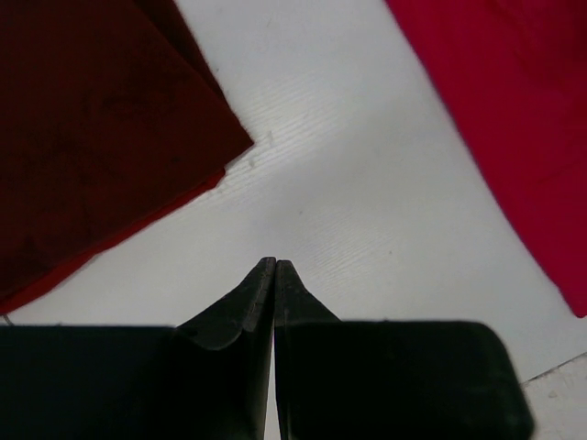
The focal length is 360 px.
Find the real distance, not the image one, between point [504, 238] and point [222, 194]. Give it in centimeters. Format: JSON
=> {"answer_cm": 27.1}
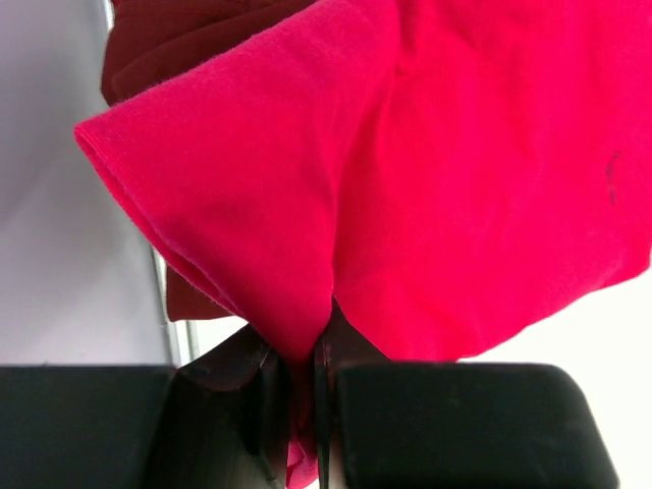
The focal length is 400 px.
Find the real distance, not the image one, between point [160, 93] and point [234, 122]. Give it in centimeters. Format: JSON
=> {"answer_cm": 2.1}
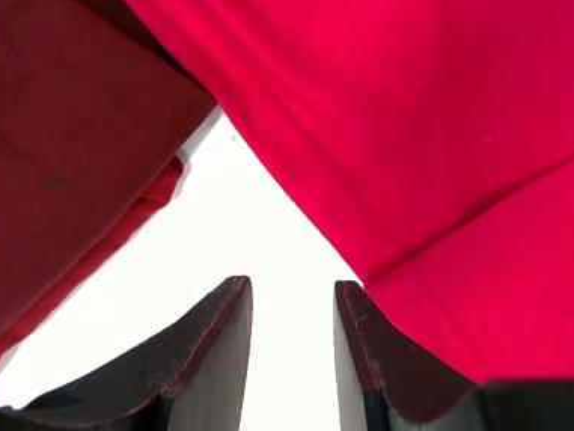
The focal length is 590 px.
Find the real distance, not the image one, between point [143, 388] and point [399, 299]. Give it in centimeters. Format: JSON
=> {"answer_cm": 18.1}
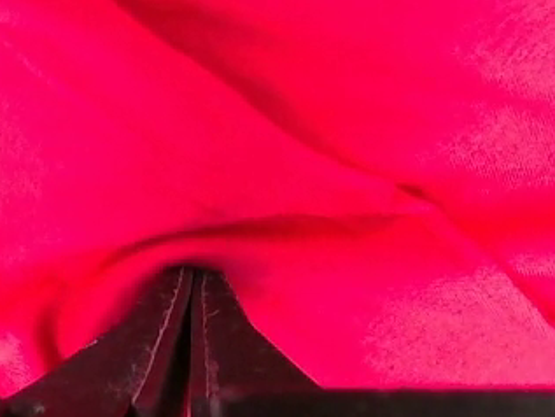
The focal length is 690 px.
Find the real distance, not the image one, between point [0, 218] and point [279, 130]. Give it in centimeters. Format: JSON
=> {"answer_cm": 5.7}
